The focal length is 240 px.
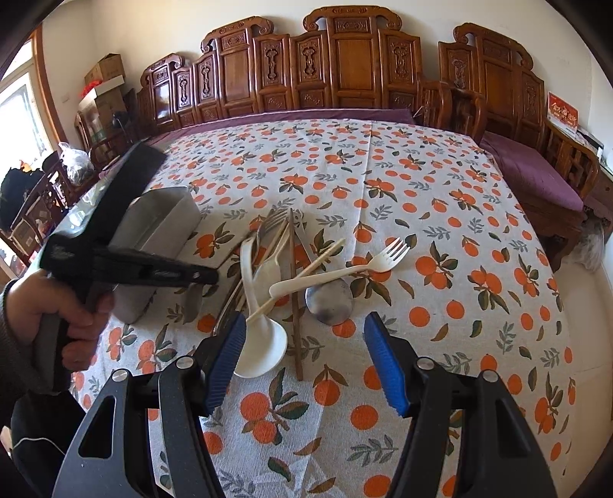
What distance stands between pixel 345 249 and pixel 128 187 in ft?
0.73

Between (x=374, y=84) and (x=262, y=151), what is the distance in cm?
92.5

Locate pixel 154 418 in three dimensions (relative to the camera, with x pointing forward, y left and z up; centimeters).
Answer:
(15.2, 14.4, -15.3)

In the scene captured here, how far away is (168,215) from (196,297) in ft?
0.38

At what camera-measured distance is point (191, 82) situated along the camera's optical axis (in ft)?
3.79

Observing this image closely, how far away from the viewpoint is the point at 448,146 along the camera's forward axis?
0.44 meters

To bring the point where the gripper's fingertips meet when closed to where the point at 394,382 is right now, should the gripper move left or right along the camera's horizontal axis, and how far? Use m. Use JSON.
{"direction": "right", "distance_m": 0.032}

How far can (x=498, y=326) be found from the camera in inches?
6.78

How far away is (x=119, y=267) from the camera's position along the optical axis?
4.56 inches

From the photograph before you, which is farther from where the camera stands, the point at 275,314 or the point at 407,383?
the point at 275,314

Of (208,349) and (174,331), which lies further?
(174,331)

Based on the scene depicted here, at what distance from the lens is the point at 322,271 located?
247 millimetres

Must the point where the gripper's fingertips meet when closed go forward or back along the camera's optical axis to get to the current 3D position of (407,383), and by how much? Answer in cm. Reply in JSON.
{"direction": "back", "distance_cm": 6.2}

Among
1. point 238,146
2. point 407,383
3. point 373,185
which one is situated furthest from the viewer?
point 238,146

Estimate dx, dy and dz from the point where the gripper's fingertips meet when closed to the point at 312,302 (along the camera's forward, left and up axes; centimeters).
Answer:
(8.6, -0.5, -0.4)

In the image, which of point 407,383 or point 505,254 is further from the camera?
point 505,254

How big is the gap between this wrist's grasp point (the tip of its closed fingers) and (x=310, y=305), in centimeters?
8.6

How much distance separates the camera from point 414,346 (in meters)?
0.18

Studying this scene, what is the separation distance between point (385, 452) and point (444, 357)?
0.10 m

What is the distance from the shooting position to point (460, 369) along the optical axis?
0.16m

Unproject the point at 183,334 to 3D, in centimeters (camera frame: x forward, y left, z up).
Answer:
(21.3, 12.6, -7.9)

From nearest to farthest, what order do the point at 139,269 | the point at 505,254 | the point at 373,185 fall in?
the point at 139,269
the point at 505,254
the point at 373,185

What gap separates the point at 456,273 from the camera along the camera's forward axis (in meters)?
0.22

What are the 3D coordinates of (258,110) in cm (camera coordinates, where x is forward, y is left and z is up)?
(119.4, 27.8, 89.0)

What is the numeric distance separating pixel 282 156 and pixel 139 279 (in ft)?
1.28

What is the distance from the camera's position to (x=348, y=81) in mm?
969

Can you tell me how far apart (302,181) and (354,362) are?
288 mm
